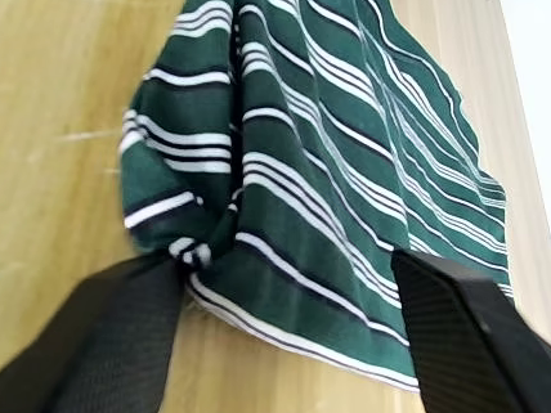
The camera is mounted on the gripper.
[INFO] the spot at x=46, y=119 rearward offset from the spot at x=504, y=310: 29 millimeters.
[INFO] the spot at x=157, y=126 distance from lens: 107 millimeters.
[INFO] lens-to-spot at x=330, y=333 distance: 129 millimeters.
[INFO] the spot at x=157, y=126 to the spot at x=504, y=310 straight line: 90 millimeters.
